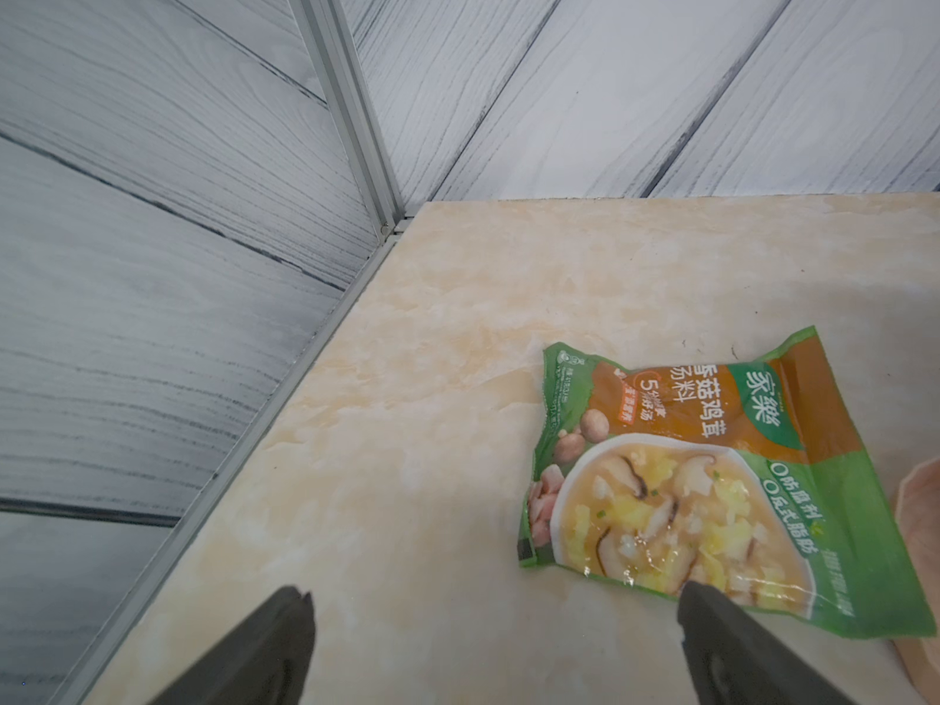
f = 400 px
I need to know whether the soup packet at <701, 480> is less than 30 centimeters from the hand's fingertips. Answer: Yes.
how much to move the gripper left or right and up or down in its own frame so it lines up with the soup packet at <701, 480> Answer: Right 9.6 centimeters, down 3.1 centimeters.
